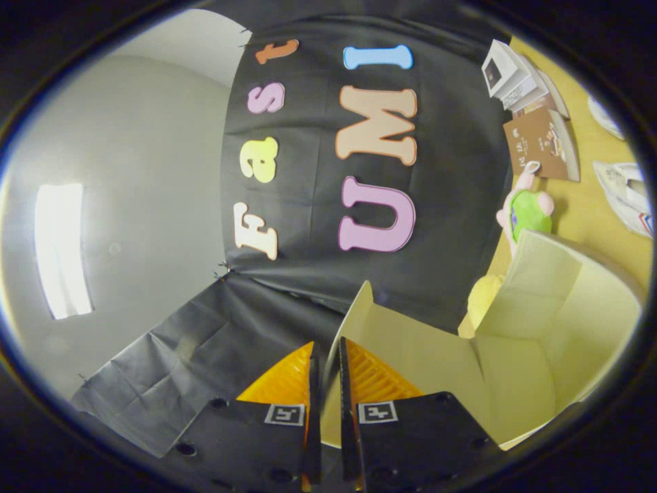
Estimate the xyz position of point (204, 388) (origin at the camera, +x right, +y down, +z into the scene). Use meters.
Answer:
(-0.571, 0.735, 0.703)

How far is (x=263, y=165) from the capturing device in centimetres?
102.6

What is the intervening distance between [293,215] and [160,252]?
0.902m

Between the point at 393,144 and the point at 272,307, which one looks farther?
the point at 272,307

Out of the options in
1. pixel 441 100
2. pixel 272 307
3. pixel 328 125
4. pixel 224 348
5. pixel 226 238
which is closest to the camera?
pixel 441 100

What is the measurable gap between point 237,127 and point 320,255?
0.933m

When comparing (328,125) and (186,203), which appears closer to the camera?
(328,125)

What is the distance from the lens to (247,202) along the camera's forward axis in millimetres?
1165

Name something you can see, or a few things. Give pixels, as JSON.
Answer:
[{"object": "storage box", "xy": [562, 322]}, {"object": "yellow wooden bench", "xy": [579, 205]}, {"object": "pink-and-green plush toy", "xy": [526, 212]}, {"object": "white shoe", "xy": [627, 195]}]

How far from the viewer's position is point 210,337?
979 mm

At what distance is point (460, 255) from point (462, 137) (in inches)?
21.06

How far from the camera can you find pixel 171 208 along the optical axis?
1.102 meters

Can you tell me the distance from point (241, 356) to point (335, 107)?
4.397 ft

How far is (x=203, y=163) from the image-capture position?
1.163 metres

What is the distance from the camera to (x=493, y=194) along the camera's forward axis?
651mm

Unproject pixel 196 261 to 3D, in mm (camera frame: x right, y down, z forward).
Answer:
(-904, 112, 1352)

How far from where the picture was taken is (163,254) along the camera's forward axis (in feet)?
3.724

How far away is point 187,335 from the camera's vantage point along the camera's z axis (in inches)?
38.38
